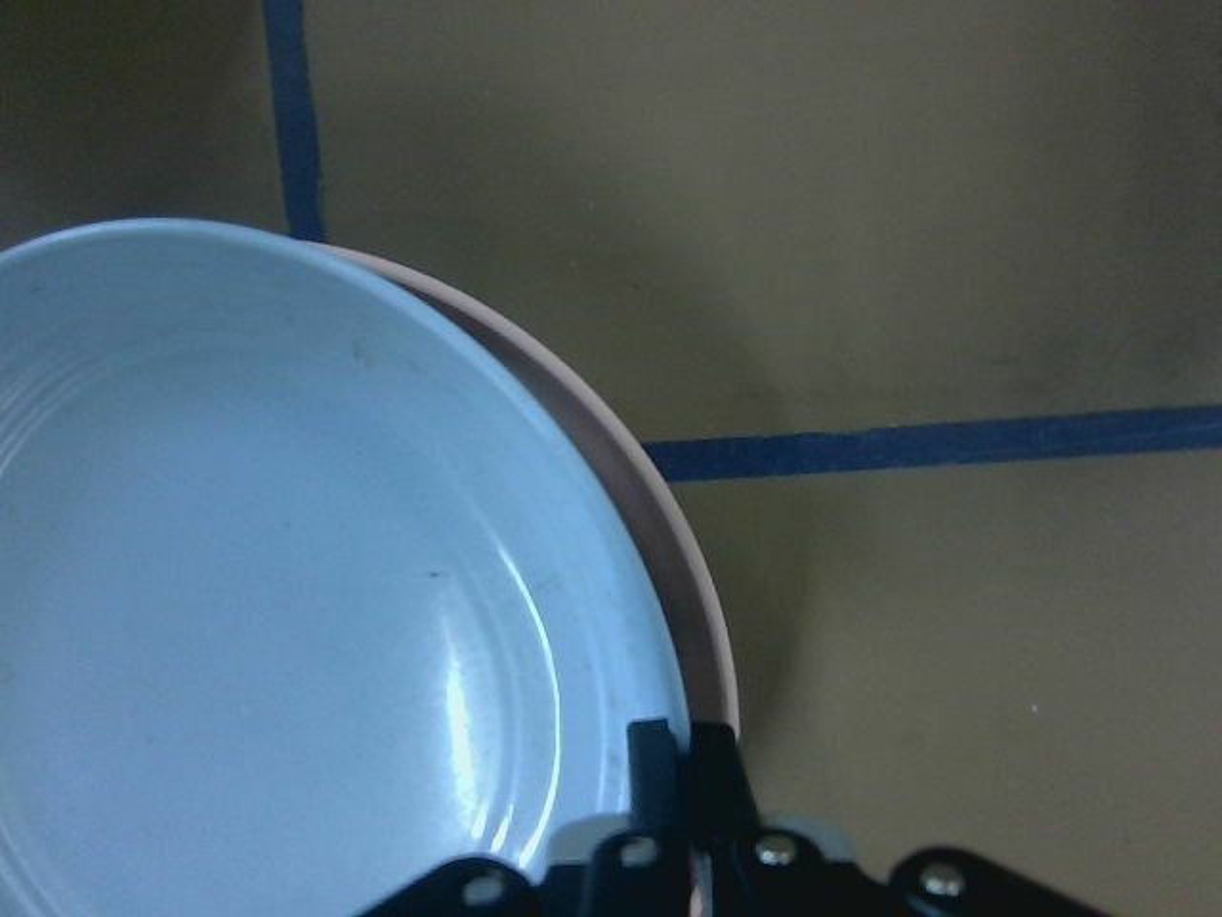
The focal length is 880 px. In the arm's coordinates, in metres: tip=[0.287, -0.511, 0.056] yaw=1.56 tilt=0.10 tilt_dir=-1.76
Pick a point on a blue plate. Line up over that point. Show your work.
Blue plate: pixel (333, 629)
Where the gripper would land: (689, 679)
Error right in the image ~ -0.078 m
Error up in the image ~ 0.020 m
Image right, in the arm's axes = (cos(yaw), sin(yaw)) = (cos(1.56), sin(1.56)) = (0.011, 1.000)
Image up, in the arm's axes = (-sin(yaw), cos(yaw)) = (-1.000, 0.011)
Move = error right * image right + error up * image up = -0.078 * (0.011, 1.000) + 0.020 * (-1.000, 0.011) = (-0.021, -0.078) m
Goal = tip + move = (0.287, -0.511) + (-0.021, -0.078) = (0.266, -0.589) m
Length of the move = sqrt((-0.021)**2 + (-0.078)**2) = 0.081 m
Lined up to begin with (within 0.02 m)? 0.081 >= 0.02, so no
